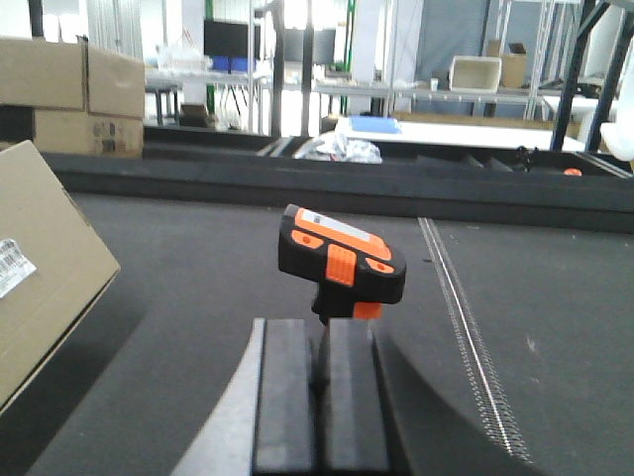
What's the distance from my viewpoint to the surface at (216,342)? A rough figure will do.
53 cm
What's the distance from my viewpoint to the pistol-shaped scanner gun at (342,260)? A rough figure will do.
35 cm
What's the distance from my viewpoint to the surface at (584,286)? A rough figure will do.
70 cm
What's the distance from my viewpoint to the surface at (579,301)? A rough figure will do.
66 cm
